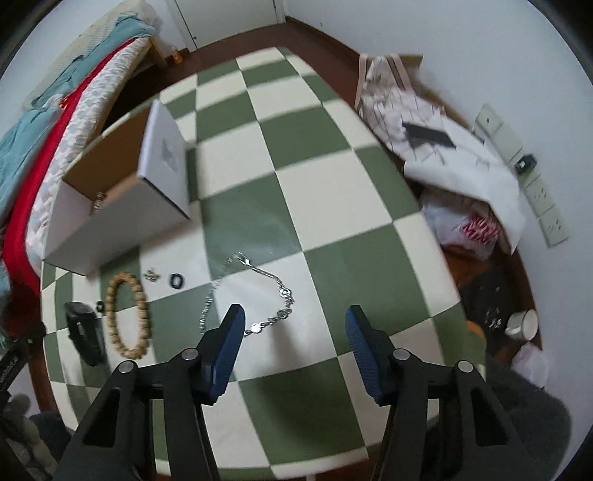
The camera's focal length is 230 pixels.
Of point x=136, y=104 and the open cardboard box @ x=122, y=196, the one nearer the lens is the open cardboard box @ x=122, y=196.
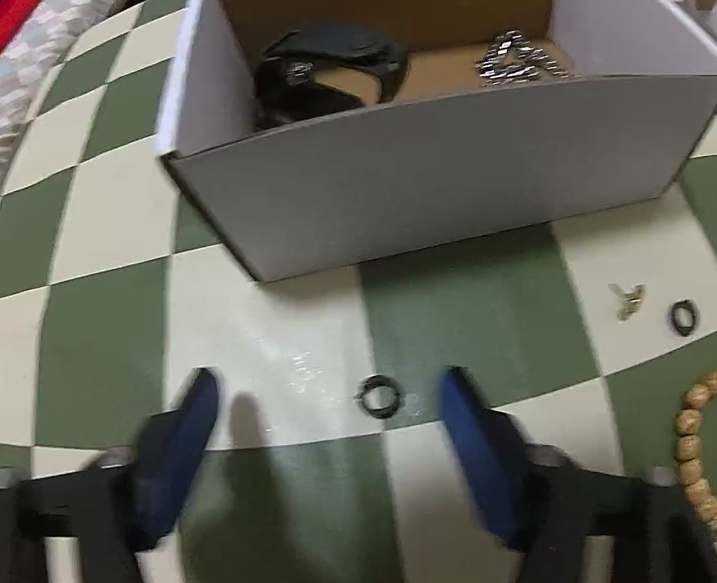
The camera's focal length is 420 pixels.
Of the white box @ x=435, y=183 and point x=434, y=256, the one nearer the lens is the white box @ x=435, y=183.
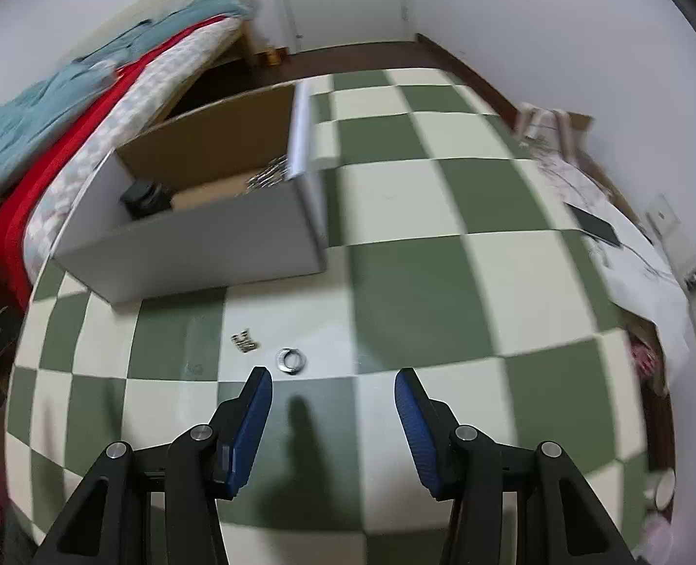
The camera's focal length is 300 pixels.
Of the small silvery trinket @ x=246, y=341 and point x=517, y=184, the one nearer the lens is the small silvery trinket @ x=246, y=341.
